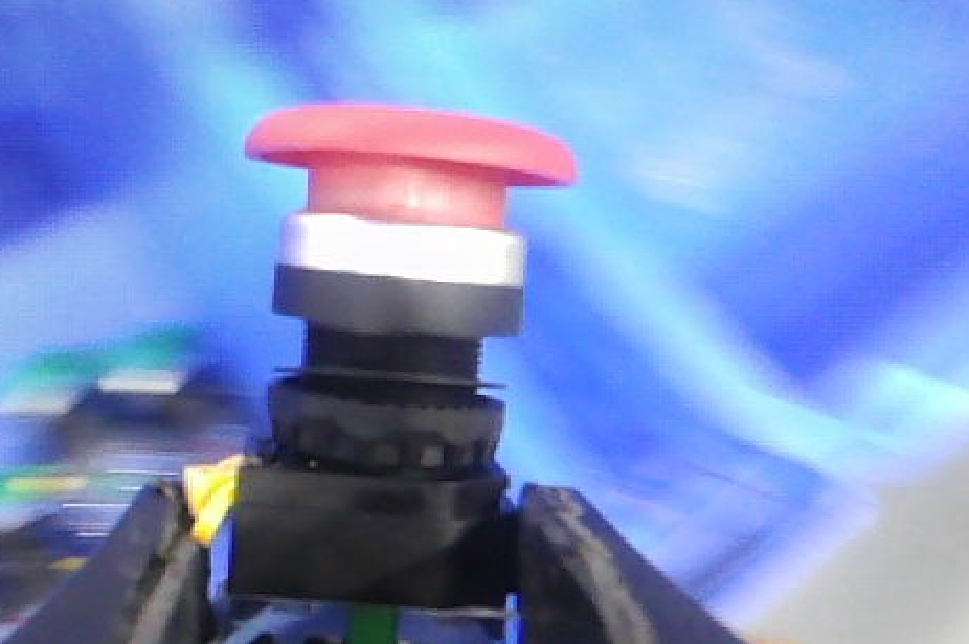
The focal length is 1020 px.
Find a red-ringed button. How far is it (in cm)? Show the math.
Position in the image: (384, 162)
Edge pixels: (245, 150), (572, 180)
Span in pixels = √((572 - 245)² + (180 - 150)²) = 328 px
Real span ≈ 3.8 cm
Depth = focal length × real span / span in pixels = 1020 × 3.8 / 328 = 11.8 cm
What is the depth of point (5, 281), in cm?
41.7
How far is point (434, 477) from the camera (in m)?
0.114
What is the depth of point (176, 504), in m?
0.116
